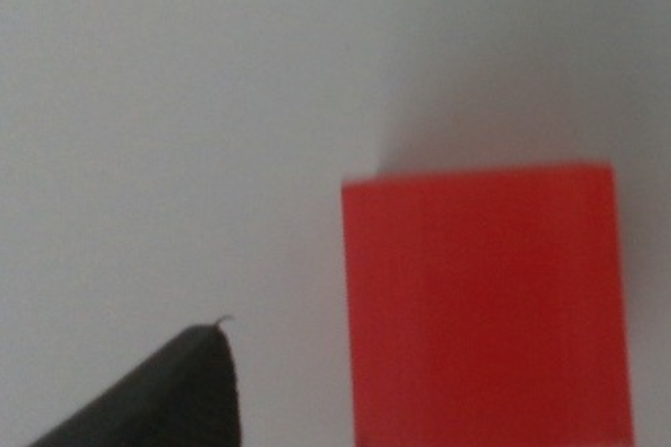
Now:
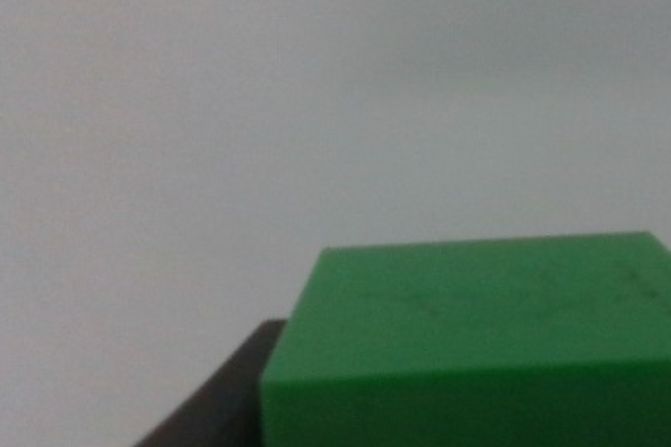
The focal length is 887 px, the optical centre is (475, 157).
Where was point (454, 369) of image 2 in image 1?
moved
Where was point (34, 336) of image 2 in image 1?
out of view
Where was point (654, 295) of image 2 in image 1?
moved
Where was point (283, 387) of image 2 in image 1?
on the gripper
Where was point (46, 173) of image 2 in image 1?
out of view
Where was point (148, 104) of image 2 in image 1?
out of view
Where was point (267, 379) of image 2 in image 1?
on the gripper
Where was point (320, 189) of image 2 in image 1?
out of view
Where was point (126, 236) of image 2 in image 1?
out of view
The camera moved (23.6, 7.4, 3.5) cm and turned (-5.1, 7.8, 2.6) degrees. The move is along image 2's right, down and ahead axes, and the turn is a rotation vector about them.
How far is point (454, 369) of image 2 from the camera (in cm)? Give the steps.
In image 1: it moved, so can't triangulate
Depth by eye ≈ 9.8 cm
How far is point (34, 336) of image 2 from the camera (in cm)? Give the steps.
In image 1: out of view, so can't triangulate
Depth by eye ≈ 21.4 cm
